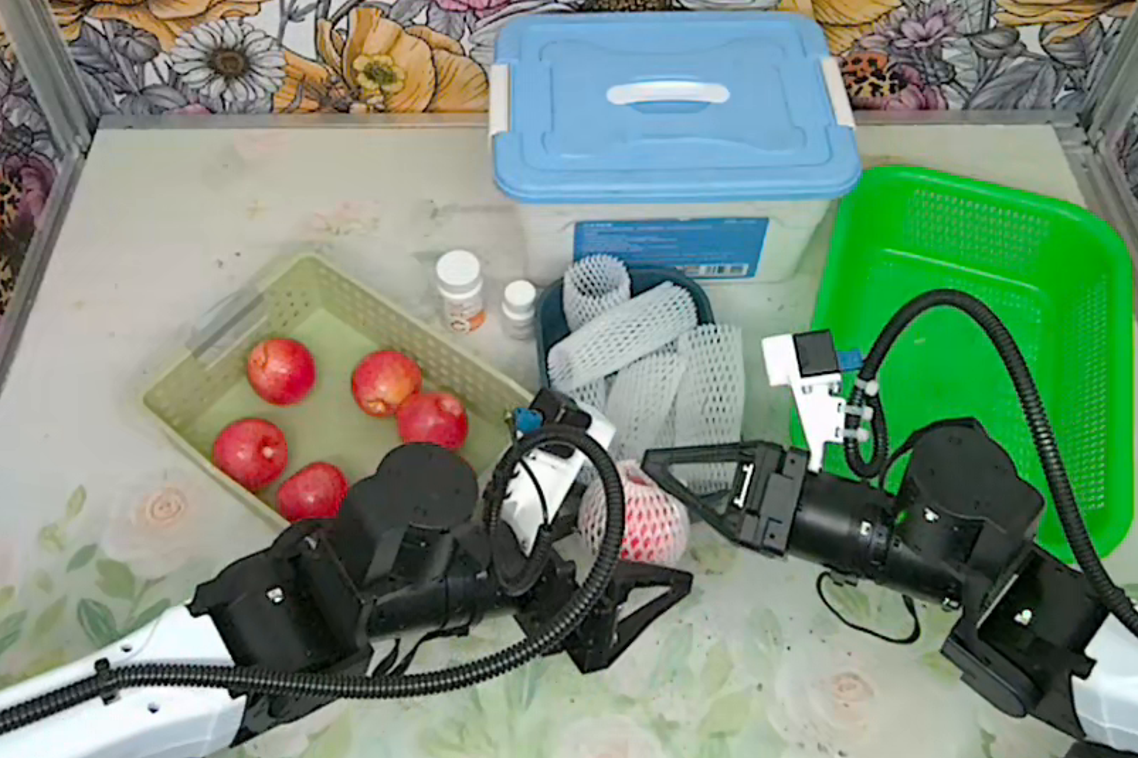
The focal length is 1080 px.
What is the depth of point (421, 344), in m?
0.98
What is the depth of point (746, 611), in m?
0.89
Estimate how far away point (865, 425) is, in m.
0.69
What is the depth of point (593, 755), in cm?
81.6
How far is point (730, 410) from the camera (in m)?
0.89
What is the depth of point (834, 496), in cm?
65.6
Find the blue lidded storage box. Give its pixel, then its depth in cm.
(712, 145), 97.6 cm
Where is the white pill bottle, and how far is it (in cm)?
(458, 271), 101.7 cm
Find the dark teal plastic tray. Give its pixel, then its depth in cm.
(551, 315), 100.3 cm
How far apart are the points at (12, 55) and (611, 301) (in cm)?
69.8
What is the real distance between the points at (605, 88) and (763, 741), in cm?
57.2
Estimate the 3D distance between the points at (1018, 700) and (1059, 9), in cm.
81.8
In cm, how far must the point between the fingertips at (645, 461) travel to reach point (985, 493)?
21.7
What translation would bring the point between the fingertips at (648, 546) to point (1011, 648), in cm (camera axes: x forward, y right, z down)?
-12.8, 18.6, 1.7
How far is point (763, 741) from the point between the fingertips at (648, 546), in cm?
23.0
